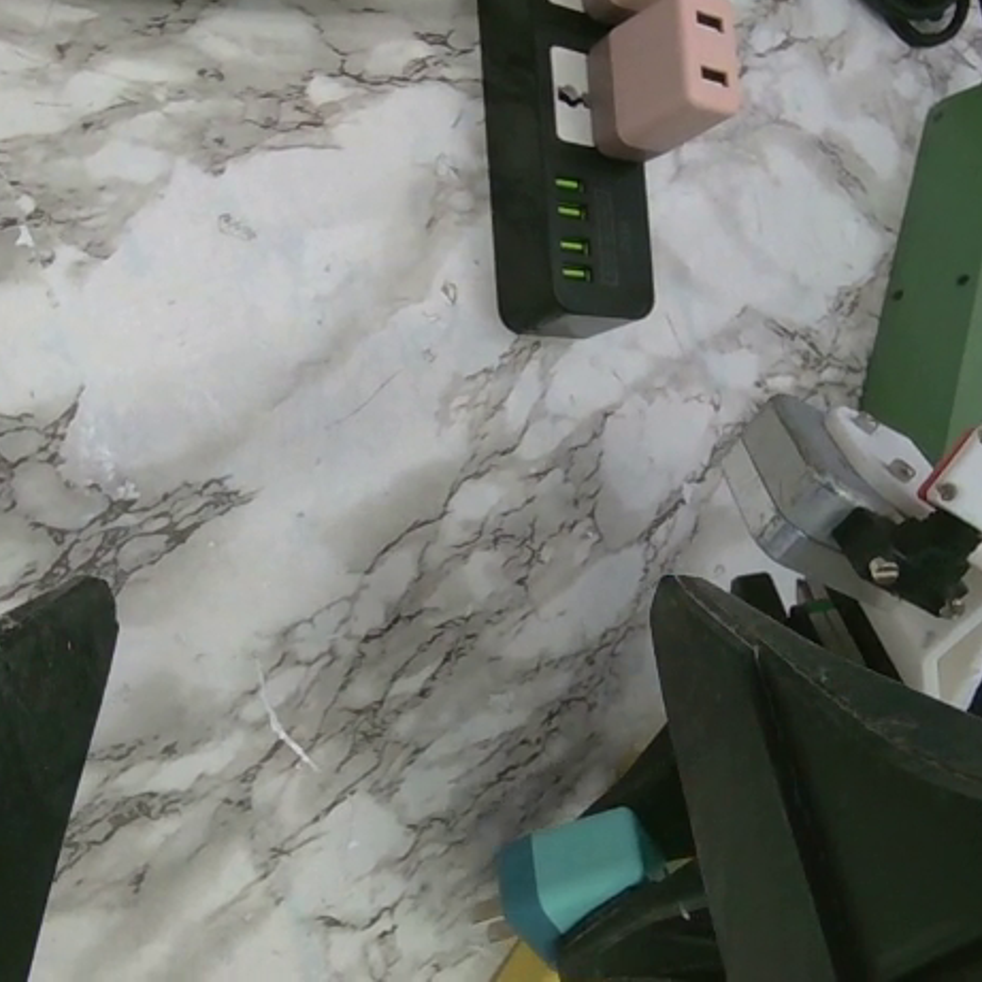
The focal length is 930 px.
**Looking at a transparency of this image from the side where it reads correctly, is the green power strip near <929, 386> to the right or left?**
right

**From the camera's view, which side of the green power strip near <929, 386> faces away from the black power strip near <571, 205>, left or right, so a sideways reach there won't hit the black power strip near <571, 205>?**
right

**If the pink block near <665, 71> were shoved to the right across the picture, would it head toward the edge or the middle?**
the edge

**After turning the picture upside down, would the green power strip near <929, 386> end up nearer the top edge than the pink block near <665, 71>?**
yes

